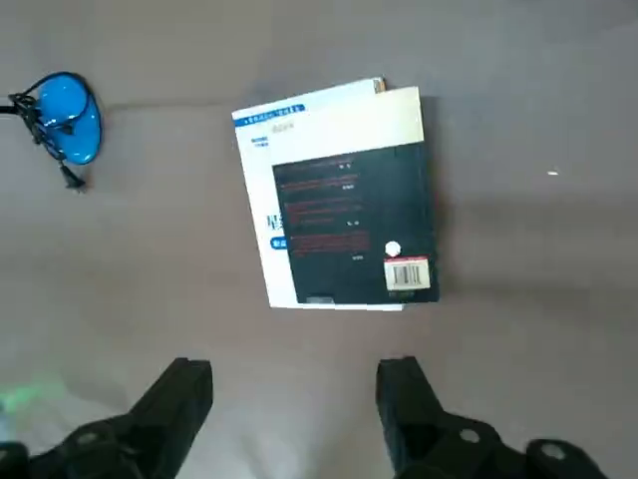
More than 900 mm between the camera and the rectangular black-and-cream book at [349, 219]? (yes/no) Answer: no
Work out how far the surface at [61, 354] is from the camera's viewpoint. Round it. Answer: Around 82 cm.
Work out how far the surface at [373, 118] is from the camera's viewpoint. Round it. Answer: Somewhere near 36 cm.
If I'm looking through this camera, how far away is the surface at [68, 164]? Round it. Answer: The camera is 65 cm from the surface at [68, 164].
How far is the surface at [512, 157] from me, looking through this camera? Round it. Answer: Roughly 37 cm from the viewpoint.
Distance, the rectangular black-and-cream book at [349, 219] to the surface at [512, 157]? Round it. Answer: ~17 cm
